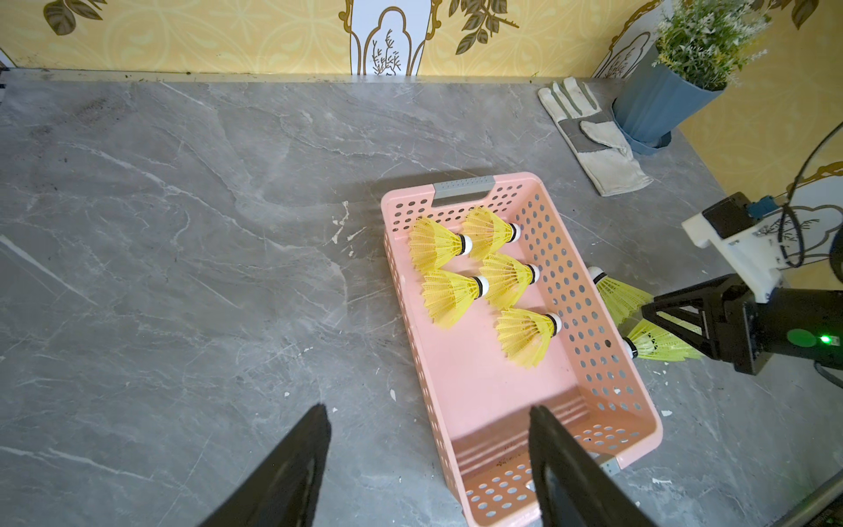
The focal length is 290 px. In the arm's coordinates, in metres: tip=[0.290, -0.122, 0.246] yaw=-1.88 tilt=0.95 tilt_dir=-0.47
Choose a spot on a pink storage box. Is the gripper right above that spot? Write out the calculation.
Pink storage box: pixel (493, 393)
Going straight down, the gripper lands at: (372, 414)
Gap right in the image ~ 0.135 m
Gap up in the image ~ 0.020 m
Image right, in the arm's axes = (cos(yaw), sin(yaw)) = (cos(-1.88), sin(-1.88)) = (-0.304, -0.953)
Image up, in the arm's axes = (-sin(yaw), cos(yaw)) = (0.953, -0.304)
Move = gap right * image right + gap up * image up = 0.135 * (-0.304, -0.953) + 0.020 * (0.953, -0.304) = (-0.022, -0.135) m
New position = tip + move = (0.290, -0.122) + (-0.022, -0.135) = (0.268, -0.257) m
Distance to move = sqrt((-0.022)**2 + (-0.135)**2) = 0.137 m
Lined up (within 0.02 m)? 0.137 >= 0.02, so no
